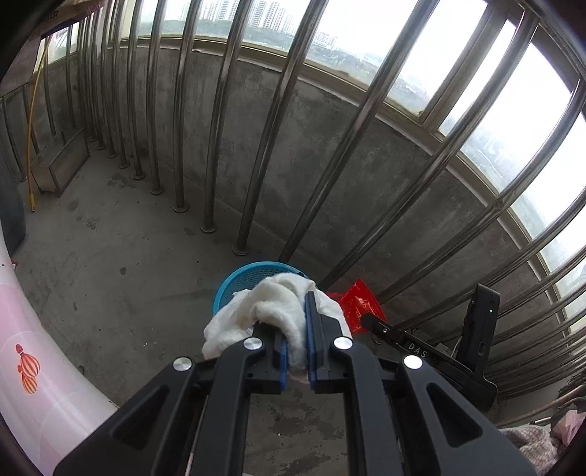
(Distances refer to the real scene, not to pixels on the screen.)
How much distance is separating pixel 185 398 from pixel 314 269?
0.787 meters

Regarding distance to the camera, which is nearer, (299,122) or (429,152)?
(429,152)

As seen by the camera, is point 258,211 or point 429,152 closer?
point 429,152

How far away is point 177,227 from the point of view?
2.428 feet

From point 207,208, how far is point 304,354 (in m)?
0.685

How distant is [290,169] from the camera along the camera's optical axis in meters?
0.626

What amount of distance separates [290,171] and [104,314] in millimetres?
727

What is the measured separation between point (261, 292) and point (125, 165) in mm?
1122

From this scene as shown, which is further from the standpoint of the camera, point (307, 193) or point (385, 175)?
point (307, 193)

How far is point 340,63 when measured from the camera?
377mm

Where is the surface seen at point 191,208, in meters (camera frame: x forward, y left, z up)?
(0.803, 0.392, 0.145)

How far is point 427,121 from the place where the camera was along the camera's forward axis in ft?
1.339

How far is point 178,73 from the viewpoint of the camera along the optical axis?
1.234ft

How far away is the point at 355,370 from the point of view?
6.4 centimetres

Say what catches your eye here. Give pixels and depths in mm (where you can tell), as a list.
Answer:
- blue mesh basket (234, 278)
- red wrapper (357, 304): 283 mm
- yellow stick (29, 134)
- crumpled white tissue (267, 315): 96 mm
- steel railing (263, 150): 447 mm

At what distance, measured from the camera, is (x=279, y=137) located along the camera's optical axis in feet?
1.866

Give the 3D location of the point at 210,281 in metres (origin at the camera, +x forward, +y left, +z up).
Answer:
(0.679, 0.263, -0.112)

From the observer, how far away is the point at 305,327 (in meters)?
0.095
